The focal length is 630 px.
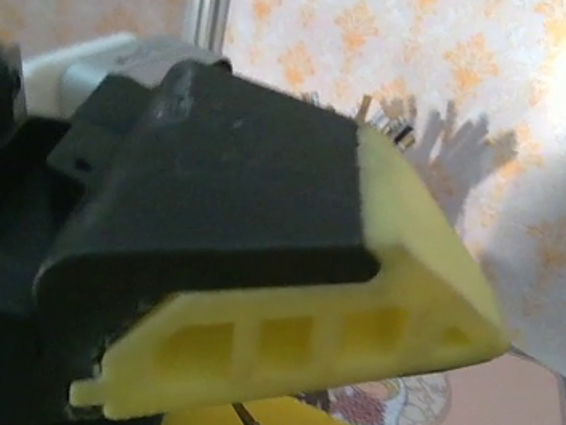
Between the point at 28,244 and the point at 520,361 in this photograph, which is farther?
the point at 520,361

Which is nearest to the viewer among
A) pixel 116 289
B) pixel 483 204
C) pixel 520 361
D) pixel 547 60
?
pixel 116 289

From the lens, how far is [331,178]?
0.270 feet

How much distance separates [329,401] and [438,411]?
0.060 metres

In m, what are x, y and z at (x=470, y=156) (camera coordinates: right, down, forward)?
(0.185, -0.055, 0.617)

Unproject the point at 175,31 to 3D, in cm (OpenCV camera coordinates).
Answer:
(-13.5, -22.7, 81.1)

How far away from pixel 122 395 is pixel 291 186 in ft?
0.107

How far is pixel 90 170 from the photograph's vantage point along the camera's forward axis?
0.087 m

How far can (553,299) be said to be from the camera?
57.4cm

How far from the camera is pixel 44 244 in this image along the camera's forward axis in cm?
8.0

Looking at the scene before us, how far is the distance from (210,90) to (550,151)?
20.90 inches

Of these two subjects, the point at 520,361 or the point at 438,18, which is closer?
the point at 520,361

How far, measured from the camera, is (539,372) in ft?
1.248

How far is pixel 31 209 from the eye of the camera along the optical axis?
0.086 metres

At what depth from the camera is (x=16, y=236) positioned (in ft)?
0.264

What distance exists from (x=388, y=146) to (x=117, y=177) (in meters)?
0.041

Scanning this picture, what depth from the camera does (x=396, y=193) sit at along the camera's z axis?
0.270 ft

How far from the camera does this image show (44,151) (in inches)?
3.88

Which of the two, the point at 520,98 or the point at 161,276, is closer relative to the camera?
the point at 161,276

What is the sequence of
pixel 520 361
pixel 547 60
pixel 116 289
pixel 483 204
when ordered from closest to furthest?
pixel 116 289 < pixel 520 361 < pixel 547 60 < pixel 483 204

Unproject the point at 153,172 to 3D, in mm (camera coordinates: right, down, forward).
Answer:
(-15, -5, 76)

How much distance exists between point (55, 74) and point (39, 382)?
11.0cm

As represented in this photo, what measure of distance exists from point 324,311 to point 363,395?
26.6 cm
